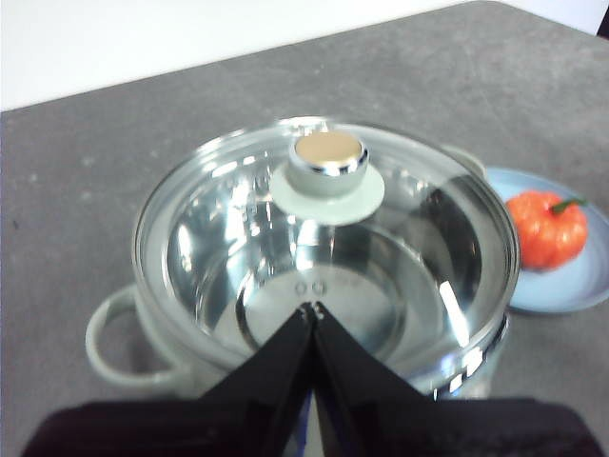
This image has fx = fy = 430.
**How far does the camera sit from the lid @ (328, 176)? (Unit: centimeters) Answer in JSON.**
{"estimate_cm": 22.9}

**How far does the camera sit from the spot at pixel (408, 141)? (Unit: centimeters) Answer in JSON.**
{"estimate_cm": 34.7}

**How far does the camera sit from the spot at pixel (15, 47)? (Unit: centimeters) Answer in JSON.**
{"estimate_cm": 62.4}

**How far does the camera sit from the spot at pixel (179, 442)? (Unit: centimeters) Answer in JSON.**
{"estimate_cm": 5.2}

**How far does the camera sit from the spot at pixel (422, 77)? (Unit: centimeters) Answer in JSON.**
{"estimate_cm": 74.5}

